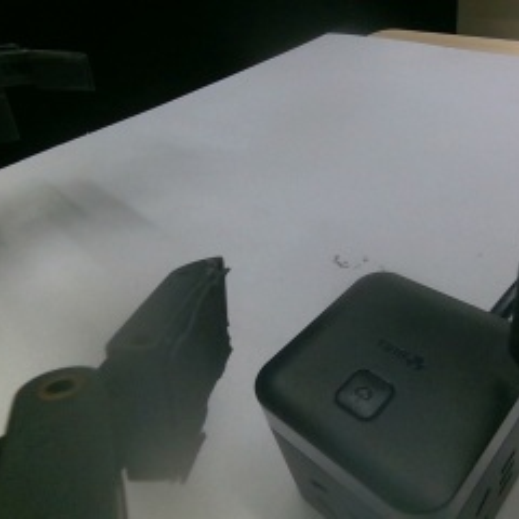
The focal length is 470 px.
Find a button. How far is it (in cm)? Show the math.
Position in the image: (364, 390)
Opposite edges: (347, 383), (381, 406)
Size in pixels = sqrt((381 - 347)**2 + (406 - 383)**2) = 41 px
Real size ~ 1.0 cm
Depth = focal length * real size / size in pixels = 470 * 1.0 / 41 = 11.5 cm
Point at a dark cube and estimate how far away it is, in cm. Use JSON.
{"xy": [401, 394], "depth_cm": 11.4}
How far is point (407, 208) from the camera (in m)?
0.275
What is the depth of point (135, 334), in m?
0.073
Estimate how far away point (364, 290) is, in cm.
14.3
